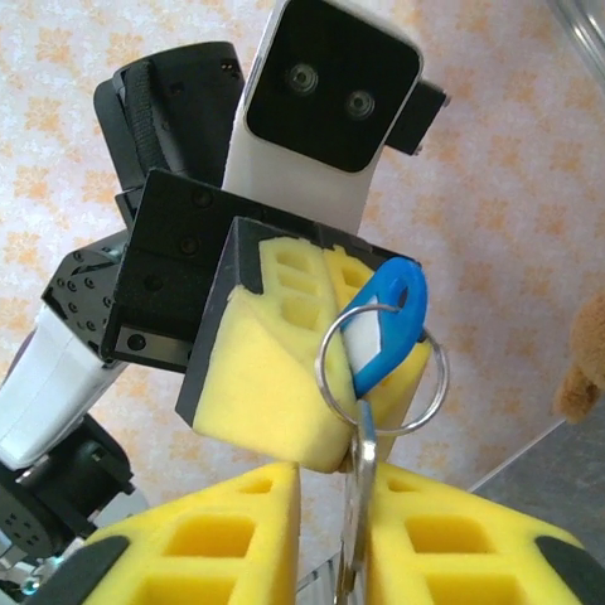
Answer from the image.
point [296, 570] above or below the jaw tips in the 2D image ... Below.
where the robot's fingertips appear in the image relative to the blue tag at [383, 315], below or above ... Below.
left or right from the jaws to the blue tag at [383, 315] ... Right.
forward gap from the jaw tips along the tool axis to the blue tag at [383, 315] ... 0.015 m.
